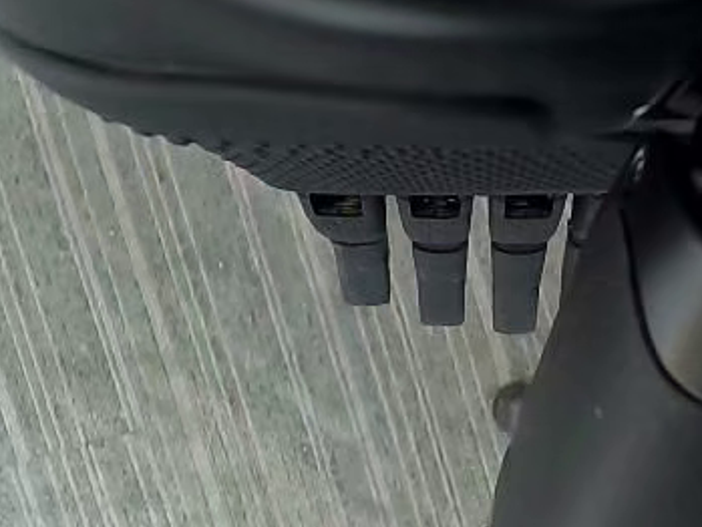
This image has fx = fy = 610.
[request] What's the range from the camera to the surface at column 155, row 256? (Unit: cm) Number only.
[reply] 63.8
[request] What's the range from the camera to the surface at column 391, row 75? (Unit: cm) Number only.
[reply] 5.7
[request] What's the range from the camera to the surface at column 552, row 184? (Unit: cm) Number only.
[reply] 7.9
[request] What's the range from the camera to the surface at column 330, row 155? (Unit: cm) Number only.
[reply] 8.4
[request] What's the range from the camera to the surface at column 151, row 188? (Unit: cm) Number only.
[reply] 64.0
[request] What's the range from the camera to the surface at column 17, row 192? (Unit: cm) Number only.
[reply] 66.1
